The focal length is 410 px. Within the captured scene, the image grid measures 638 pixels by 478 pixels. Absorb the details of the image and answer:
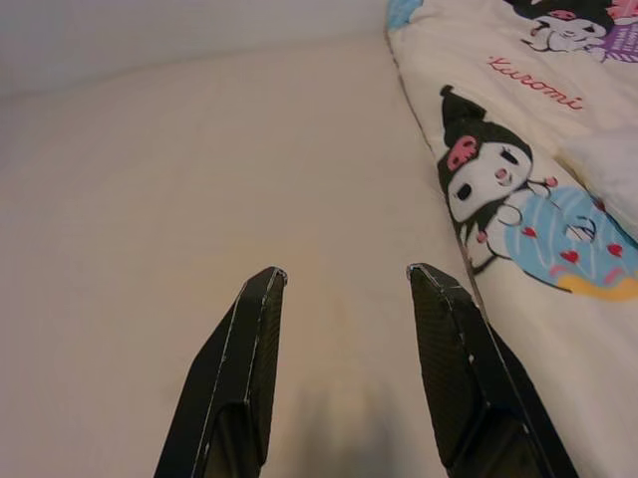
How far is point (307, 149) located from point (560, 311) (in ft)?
1.142

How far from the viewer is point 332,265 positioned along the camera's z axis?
38.4cm

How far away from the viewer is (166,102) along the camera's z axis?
28.93 inches

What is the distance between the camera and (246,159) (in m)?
0.529

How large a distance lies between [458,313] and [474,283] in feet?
0.951

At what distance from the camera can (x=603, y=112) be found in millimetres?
478

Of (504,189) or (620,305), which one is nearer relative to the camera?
(620,305)

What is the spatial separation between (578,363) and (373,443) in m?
0.141

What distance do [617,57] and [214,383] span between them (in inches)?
27.53

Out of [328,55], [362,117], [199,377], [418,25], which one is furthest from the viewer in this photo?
[328,55]

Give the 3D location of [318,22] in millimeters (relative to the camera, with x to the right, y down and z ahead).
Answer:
(-8, -430, 807)

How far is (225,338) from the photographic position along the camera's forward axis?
7.8 cm

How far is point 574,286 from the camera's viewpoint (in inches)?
11.71

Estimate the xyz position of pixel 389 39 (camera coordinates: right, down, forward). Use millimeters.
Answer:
(124, -372, 758)

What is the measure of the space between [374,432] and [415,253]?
0.547 feet

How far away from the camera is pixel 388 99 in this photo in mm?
602

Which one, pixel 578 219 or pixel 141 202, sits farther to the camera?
pixel 141 202

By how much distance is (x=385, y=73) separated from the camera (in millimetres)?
675

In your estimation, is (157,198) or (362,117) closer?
(157,198)

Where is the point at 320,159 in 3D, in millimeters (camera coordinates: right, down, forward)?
(-2, -99, 508)

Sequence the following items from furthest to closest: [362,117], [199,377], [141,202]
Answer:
[362,117], [141,202], [199,377]

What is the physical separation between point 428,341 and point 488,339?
23mm

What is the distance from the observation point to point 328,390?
30.1 centimetres
